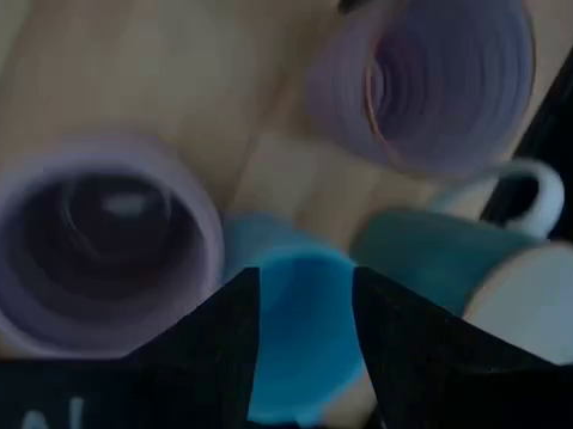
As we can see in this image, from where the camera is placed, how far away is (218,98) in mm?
234

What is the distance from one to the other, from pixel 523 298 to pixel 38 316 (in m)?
0.226

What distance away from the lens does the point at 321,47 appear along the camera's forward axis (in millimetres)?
247

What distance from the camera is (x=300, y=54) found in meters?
0.244

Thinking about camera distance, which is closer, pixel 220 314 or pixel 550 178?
pixel 220 314

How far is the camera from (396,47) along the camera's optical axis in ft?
0.776

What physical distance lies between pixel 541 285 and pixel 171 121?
0.224 meters

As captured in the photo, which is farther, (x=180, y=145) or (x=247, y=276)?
(x=180, y=145)

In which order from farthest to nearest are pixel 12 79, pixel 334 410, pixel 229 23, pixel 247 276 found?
1. pixel 334 410
2. pixel 229 23
3. pixel 12 79
4. pixel 247 276

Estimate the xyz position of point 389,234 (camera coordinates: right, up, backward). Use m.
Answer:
(0.071, -0.014, -0.268)

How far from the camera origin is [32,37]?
193 mm

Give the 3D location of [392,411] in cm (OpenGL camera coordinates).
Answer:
(2.2, -4.1, -7.9)

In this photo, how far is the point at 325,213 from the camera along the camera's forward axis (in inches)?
11.08

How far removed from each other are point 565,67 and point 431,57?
187 millimetres

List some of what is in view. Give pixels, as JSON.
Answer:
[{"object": "blue mug", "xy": [291, 316]}]

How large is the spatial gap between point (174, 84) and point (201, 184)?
0.061m

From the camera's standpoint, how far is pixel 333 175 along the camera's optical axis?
0.903ft

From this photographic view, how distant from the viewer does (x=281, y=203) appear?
0.267m
